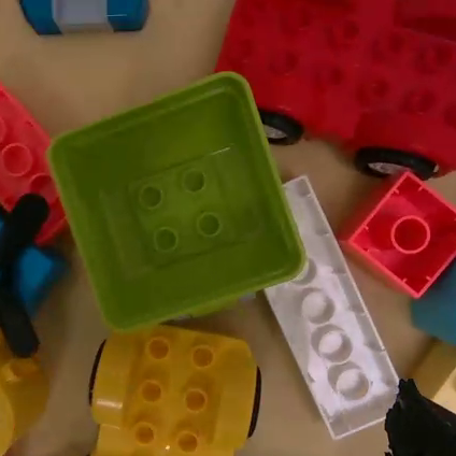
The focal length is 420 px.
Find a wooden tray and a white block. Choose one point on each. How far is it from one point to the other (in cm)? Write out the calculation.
Wooden tray: at (73, 80), depth ~ 17.7 cm
White block: at (322, 312), depth ~ 15.8 cm
Offset in the image plane ~ 13.7 cm
Depth offset = 17.7 - 15.8 = 1.9 cm
Total distance = sqrt(offset in the image plane**2 + depth offset**2) = sqrt(13.7**2 + 1.9**2) = 13.8 cm
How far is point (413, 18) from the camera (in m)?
0.141
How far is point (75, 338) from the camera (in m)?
0.182
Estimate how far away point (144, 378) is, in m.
0.157
